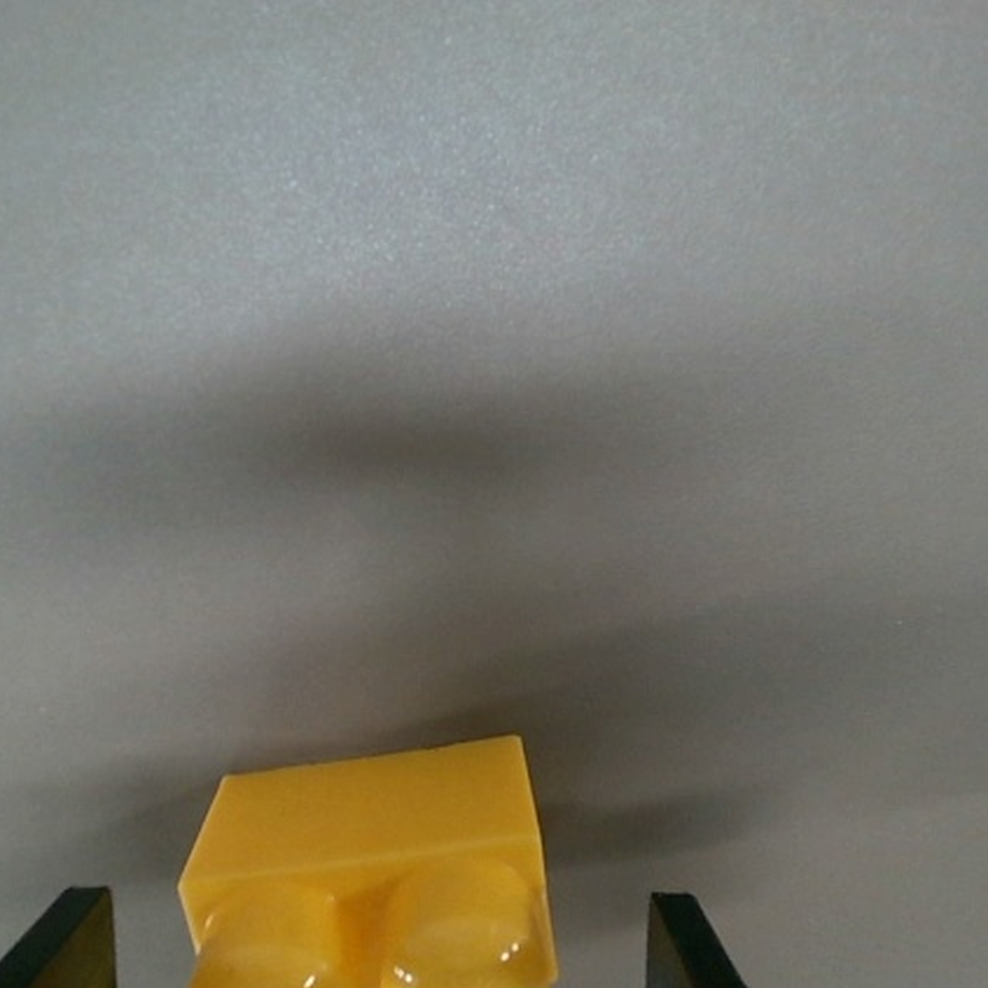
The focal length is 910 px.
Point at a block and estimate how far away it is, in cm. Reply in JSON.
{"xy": [349, 886], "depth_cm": 15.3}
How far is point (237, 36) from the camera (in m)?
0.149
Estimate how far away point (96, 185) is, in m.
0.155
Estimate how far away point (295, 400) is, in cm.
16.6
